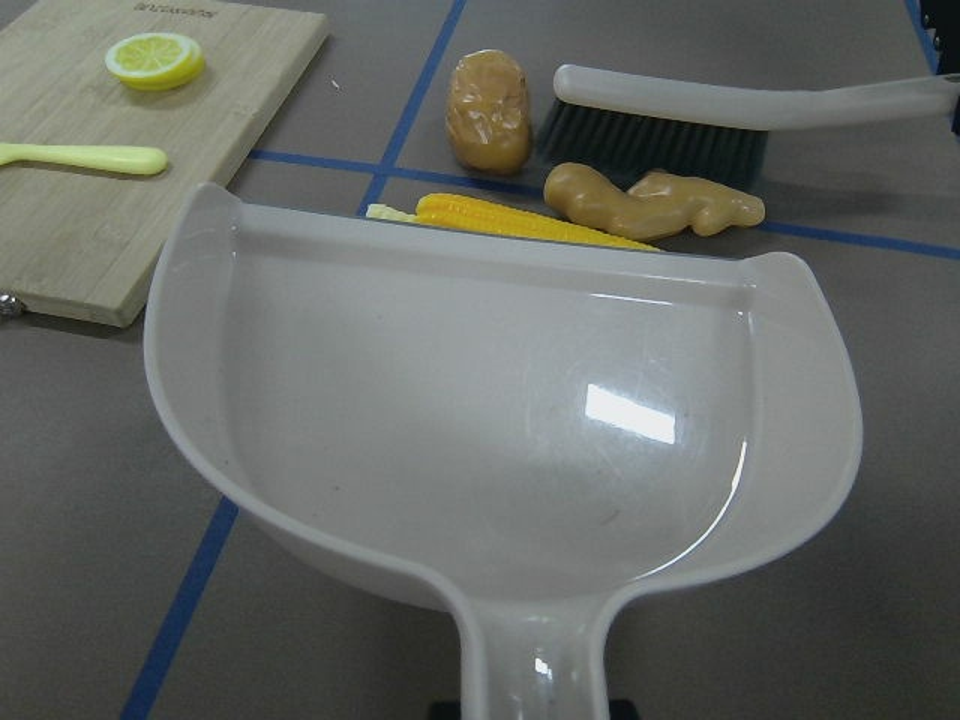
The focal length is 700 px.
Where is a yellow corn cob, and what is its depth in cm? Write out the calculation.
Position in the image: (438, 209)
Edges: (418, 206), (617, 235)
Span in pixels = sqrt((617 - 418)^2 + (235 - 206)^2) = 201 px
Actual span ≈ 11.8 cm
Distance = focal length * actual span / span in pixels = 700 * 11.8 / 201 = 41.1 cm
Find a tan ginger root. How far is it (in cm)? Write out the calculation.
Position in the image: (665, 203)
Edges: (545, 195), (764, 217)
Span in pixels = sqrt((764 - 545)^2 + (217 - 195)^2) = 220 px
Actual span ≈ 13.4 cm
Distance = focal length * actual span / span in pixels = 700 * 13.4 / 220 = 42.6 cm
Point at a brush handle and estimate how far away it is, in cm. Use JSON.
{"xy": [744, 108], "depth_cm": 40.3}
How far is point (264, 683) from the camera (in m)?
0.271
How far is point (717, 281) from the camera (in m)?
0.271
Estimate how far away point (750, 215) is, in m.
0.419
